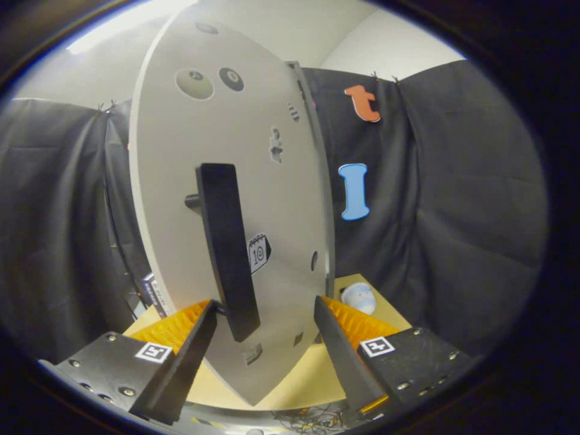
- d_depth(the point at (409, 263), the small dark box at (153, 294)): 0.419 m
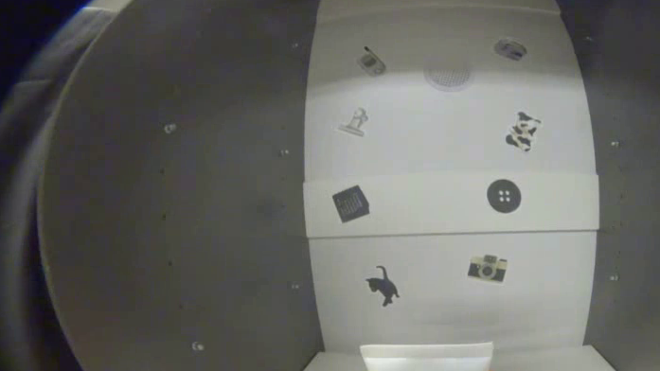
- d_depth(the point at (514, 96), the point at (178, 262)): 0.129 m
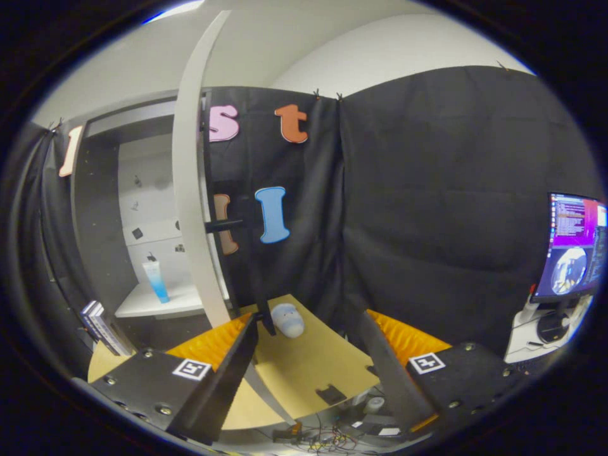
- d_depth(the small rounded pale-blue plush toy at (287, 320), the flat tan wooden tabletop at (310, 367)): 0.209 m
